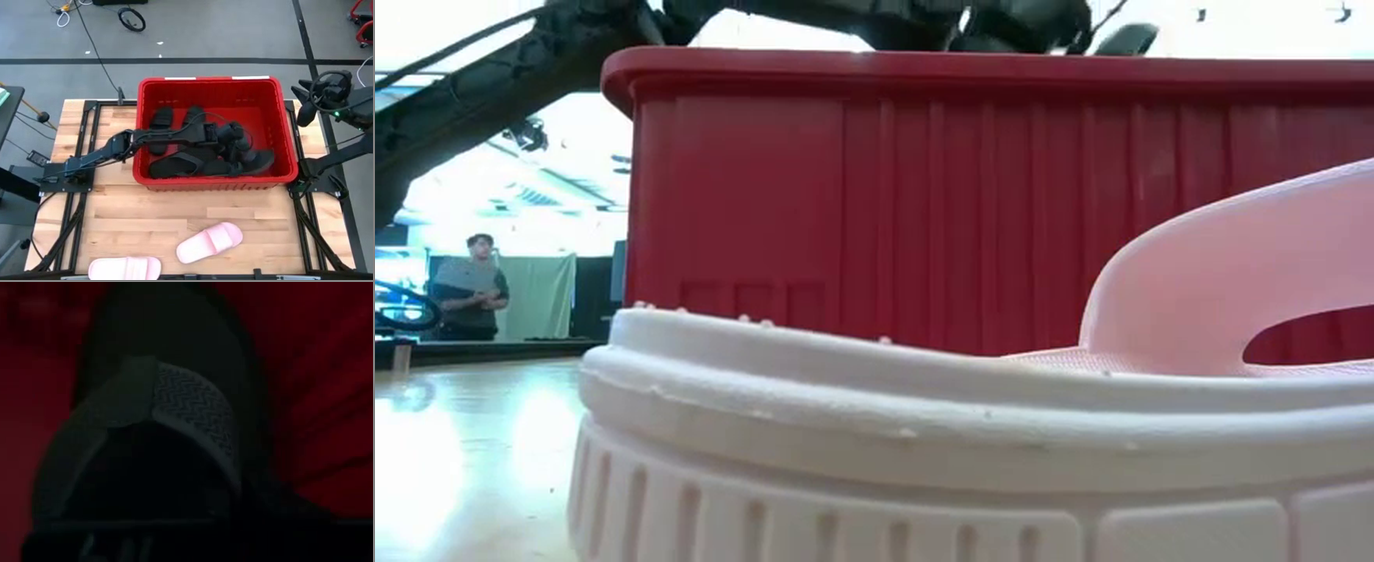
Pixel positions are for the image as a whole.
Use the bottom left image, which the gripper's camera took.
camera depth of the spot at pixel x=358, y=425:
4.8in
estimated 3D distance, the spot at pixel x=35, y=344 to the spot at pixel x=358, y=425:
8.5in
range to the spot at pixel x=22, y=387:
7.0in
the spot at pixel x=35, y=344/the spot at pixel x=367, y=391 farther from lens:
The spot at pixel x=35, y=344
the spot at pixel x=323, y=439 observed depth:
5.6in
depth to the spot at pixel x=369, y=446:
4.5in
